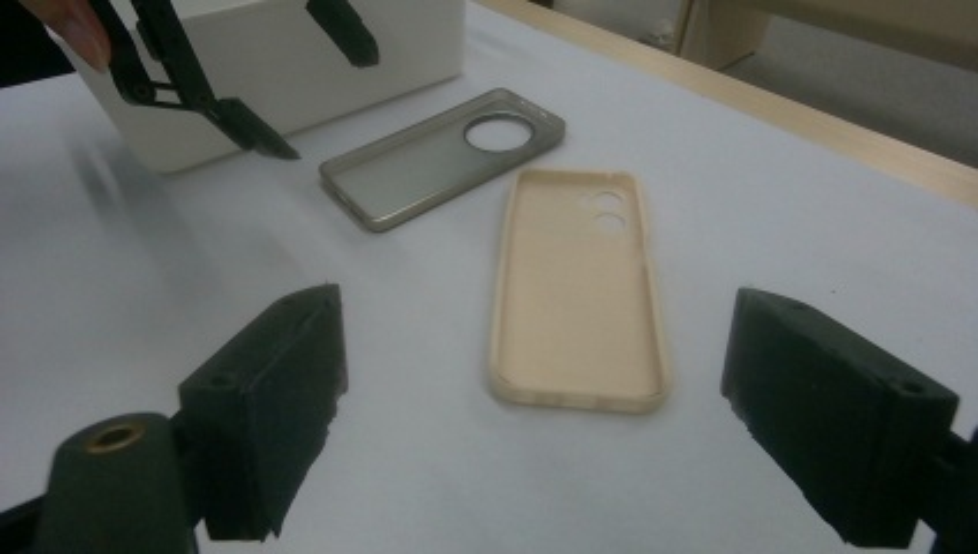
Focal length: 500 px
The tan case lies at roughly 0.268 m from the camera.
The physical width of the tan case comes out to 0.083 m.
